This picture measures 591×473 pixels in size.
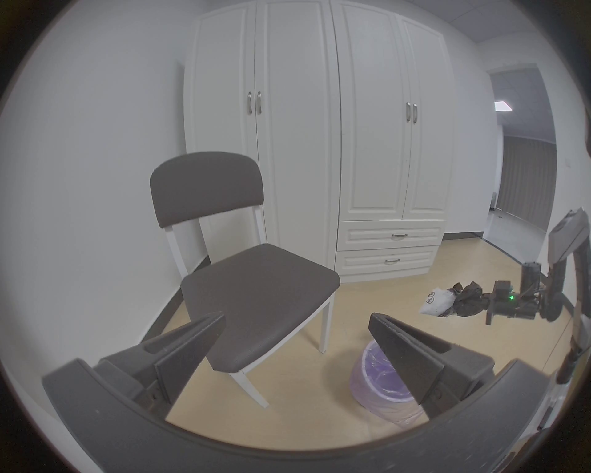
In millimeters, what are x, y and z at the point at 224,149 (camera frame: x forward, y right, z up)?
(690, -345, 437)

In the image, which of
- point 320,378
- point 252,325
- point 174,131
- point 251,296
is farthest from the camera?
point 174,131

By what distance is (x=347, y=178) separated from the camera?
752 mm

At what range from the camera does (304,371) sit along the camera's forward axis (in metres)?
0.536

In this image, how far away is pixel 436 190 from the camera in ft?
2.458

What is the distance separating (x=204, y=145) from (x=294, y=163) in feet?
1.564

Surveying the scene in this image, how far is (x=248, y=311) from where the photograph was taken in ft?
1.103

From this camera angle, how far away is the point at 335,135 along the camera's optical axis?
2.181 ft

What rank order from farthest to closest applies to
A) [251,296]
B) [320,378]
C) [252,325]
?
[320,378], [251,296], [252,325]

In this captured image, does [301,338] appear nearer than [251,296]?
No

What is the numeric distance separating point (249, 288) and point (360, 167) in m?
0.738

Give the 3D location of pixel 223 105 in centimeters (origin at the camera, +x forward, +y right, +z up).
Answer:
(59.4, -34.2, 64.1)

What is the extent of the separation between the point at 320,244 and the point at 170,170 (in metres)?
0.778

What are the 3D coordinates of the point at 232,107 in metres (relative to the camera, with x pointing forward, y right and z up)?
(0.602, -0.299, 0.624)

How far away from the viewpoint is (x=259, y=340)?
0.271 metres

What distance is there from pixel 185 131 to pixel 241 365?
1010 millimetres

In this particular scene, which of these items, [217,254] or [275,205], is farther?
[217,254]

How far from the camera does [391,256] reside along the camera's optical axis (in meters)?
0.938

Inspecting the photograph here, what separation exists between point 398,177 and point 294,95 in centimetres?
67.4

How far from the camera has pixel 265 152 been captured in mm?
704

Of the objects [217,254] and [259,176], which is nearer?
[259,176]

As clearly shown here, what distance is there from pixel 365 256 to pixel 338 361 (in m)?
0.614

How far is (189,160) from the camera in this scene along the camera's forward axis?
0.400m
